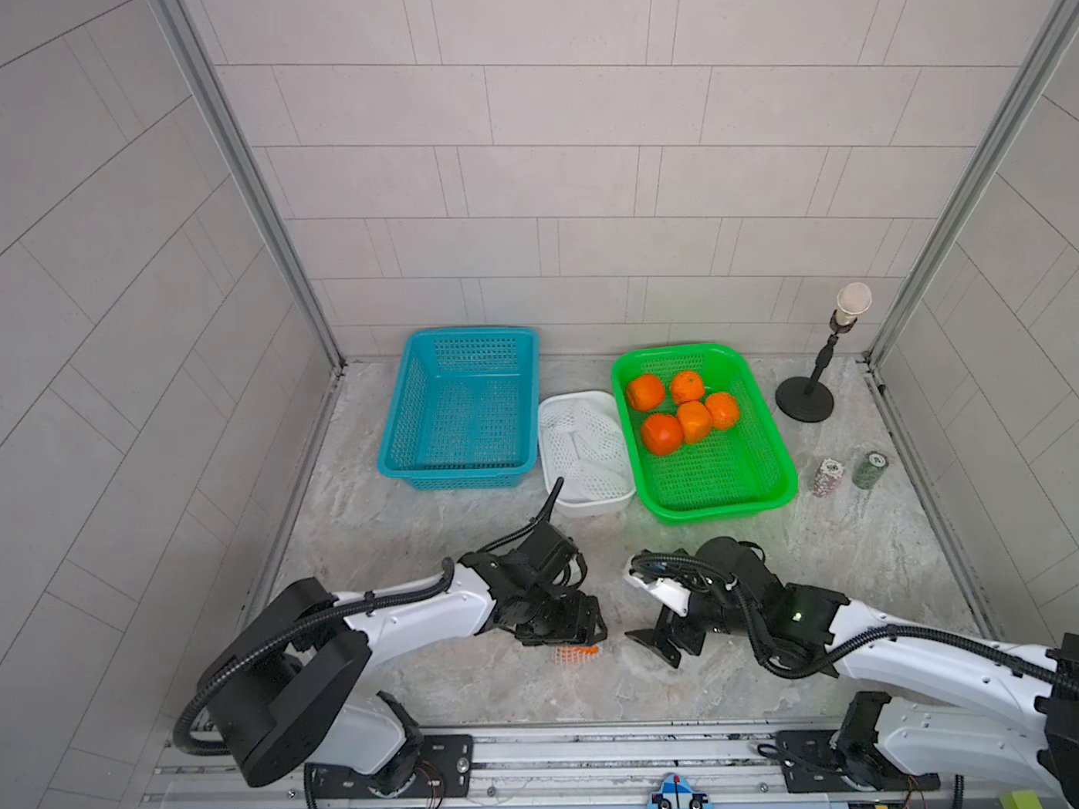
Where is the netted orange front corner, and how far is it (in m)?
(723, 410), 1.057 m
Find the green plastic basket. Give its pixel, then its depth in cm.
(705, 443), 107.6 cm
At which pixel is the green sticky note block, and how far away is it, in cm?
(1019, 807), 68.8 cm
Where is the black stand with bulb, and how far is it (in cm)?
(807, 400), 114.0 cm
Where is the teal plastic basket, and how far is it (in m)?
(463, 412), 1.125 m
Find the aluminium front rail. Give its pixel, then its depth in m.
(509, 770), 0.747 m
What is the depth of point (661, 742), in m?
0.77
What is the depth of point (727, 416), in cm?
105.7
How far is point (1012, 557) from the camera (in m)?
0.88
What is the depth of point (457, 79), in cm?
84.0
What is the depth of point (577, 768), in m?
0.75
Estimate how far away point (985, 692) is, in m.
0.46
